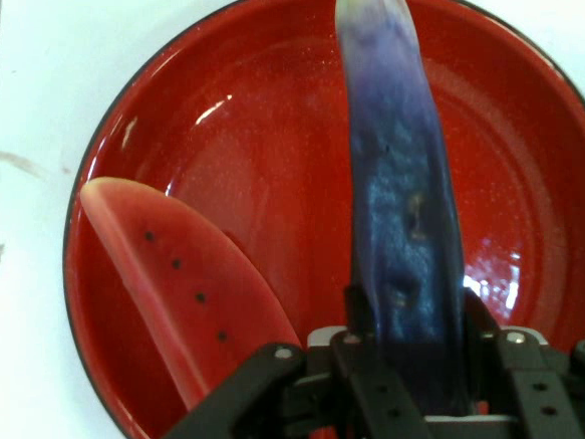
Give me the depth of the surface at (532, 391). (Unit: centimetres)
10.7 cm or so.
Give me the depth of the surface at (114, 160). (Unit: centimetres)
28.6 cm or so.
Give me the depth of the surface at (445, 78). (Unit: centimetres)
28.6 cm or so.
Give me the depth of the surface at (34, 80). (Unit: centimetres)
33.1 cm or so.
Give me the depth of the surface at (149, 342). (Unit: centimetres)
28.7 cm or so.
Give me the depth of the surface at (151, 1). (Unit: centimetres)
32.8 cm or so.
